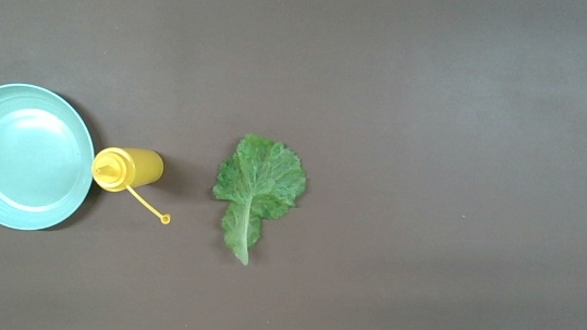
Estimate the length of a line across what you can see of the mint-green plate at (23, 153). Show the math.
Real span ≈ 19.9 cm
Edge pixels: (22, 84), (22, 229)
Apparent span = 229 − 84 = 145 px
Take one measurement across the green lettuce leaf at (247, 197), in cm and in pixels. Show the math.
Real span ≈ 14.0 cm
Edge pixels: (223, 228), (287, 148)
Apparent span = √((287 − 223)² + (228 − 148)²) = 102 px
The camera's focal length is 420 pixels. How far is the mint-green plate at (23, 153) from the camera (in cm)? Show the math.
Depth = focal length × real span ÷ apparent span = 420 × 19.9 ÷ 145 = 57.6 cm
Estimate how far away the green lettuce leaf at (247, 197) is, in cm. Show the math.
Depth = focal length × real span ÷ apparent span = 420 × 14.0 ÷ 102 = 57.6 cm
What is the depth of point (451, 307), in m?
0.607
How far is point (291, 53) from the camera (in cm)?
56.5
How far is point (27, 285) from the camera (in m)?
0.625
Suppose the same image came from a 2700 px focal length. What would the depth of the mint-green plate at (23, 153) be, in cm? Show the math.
Depth = focal length × real span ÷ apparent span = 2700 × 19.9 ÷ 145 = 370.6 cm
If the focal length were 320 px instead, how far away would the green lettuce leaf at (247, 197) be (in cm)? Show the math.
Depth = focal length × real span ÷ apparent span = 320 × 14.0 ÷ 102 = 43.9 cm
